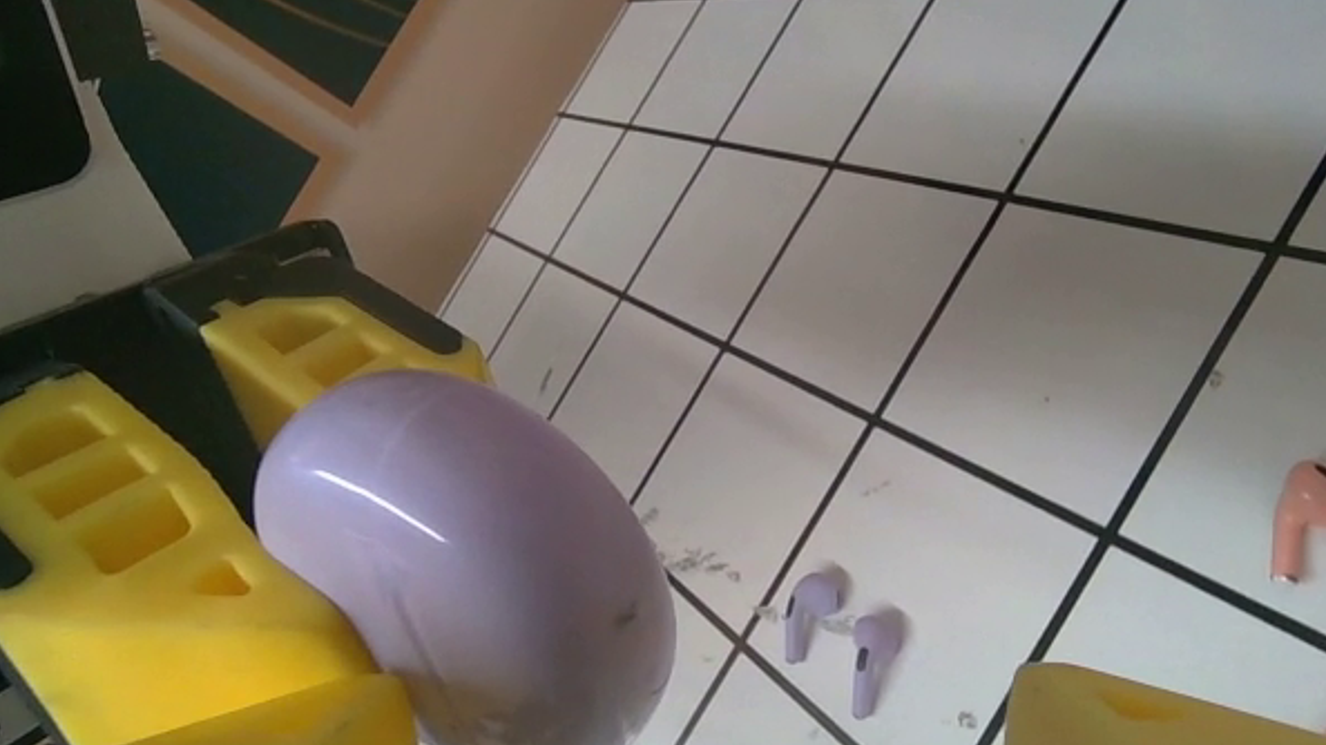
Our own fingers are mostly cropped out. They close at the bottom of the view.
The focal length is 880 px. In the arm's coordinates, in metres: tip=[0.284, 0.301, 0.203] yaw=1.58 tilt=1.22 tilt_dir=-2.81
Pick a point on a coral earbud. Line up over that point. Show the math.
Coral earbud: at (1313, 516)
Going straight down, the gripper lands at: (710, 715)
Offset right in the image ≈ 0.050 m
Offset up in the image ≈ 0.078 m
Image right, in the arm's axes = (cos(yaw), sin(yaw)) = (cos(1.58), sin(1.58)) = (-0.009, 1.000)
Image up, in the arm's axes = (-sin(yaw), cos(yaw)) = (-1.000, -0.009)
Move = offset right × image right + offset up × image up = 0.050 × (-0.009, 1.000) + 0.078 × (-1.000, -0.009) = (-0.078, 0.049) m
Goal = tip + move = (0.284, 0.301) + (-0.078, 0.049) = (0.206, 0.350) m
Distance to move = √((-0.078)² + 0.049²) = 0.092 m
Lined up to begin with (within 0.02 m)? 0.092 ≥ 0.02, so no
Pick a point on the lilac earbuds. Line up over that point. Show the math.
Lilac earbuds: at (876, 643)
Going straight down, the gripper lands at: (710, 715)
Offset right in the image ≈ -0.080 m, ignoring height (the point only appears right of the landing spot because of the viewpoint)
Offset up in the image ≈ 0.079 m
Image right, in the arm's axes = (cos(yaw), sin(yaw)) = (cos(1.58), sin(1.58)) = (-0.009, 1.000)
Image up, in the arm's axes = (-sin(yaw), cos(yaw)) = (-1.000, -0.009)
Move = offset right × image right + offset up × image up = -0.080 × (-0.009, 1.000) + 0.079 × (-1.000, -0.009) = (-0.078, -0.081) m
Goal = tip + move = (0.284, 0.301) + (-0.078, -0.081) = (0.206, 0.220) m
Distance to move = √((-0.078)² + (-0.081)²) = 0.112 m
Lined up to begin with (within 0.02 m)? 0.112 ≥ 0.02, so no
